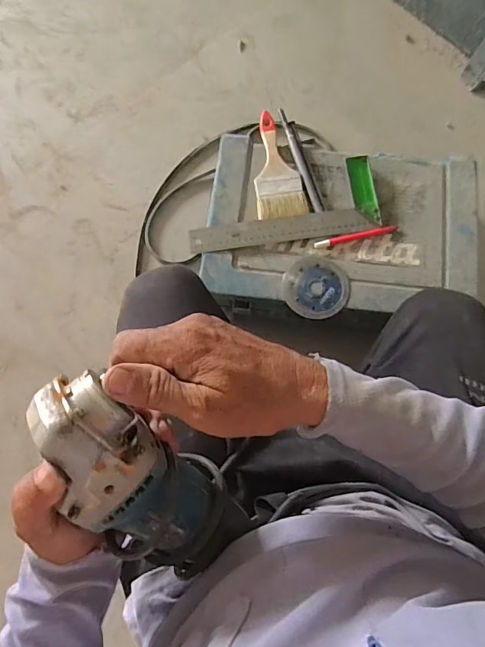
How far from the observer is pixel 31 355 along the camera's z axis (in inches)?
29.35

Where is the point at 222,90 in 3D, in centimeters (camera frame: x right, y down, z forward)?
(-4.1, -47.1, 87.4)

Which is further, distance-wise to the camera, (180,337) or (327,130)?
(327,130)

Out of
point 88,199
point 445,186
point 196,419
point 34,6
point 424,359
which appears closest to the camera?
point 196,419

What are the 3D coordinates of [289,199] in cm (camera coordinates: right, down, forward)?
(7.5, -19.8, 68.8)

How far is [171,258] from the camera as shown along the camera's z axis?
2.629 feet

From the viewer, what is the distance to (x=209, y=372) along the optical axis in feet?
0.813

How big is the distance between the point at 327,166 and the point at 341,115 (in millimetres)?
252

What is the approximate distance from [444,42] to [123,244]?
29.99 inches

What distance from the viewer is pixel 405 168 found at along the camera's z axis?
0.703 m

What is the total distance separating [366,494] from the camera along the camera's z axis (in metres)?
0.434

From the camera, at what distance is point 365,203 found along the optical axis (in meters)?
0.687

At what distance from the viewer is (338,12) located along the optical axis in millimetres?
898

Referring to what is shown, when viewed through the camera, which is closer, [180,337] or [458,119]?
[180,337]

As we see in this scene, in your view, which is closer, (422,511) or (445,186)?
(422,511)

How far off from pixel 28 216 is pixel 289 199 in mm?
501

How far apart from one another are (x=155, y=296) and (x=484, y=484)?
36.6 centimetres

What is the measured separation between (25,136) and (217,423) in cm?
86.6

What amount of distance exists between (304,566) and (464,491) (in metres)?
0.116

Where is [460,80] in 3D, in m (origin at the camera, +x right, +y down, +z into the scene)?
(0.435, -0.484, 0.862)

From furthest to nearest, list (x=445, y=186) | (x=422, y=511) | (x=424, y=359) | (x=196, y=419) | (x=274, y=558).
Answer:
(x=445, y=186)
(x=424, y=359)
(x=422, y=511)
(x=274, y=558)
(x=196, y=419)

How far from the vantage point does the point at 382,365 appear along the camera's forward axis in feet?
1.807

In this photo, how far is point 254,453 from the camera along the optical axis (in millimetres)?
445
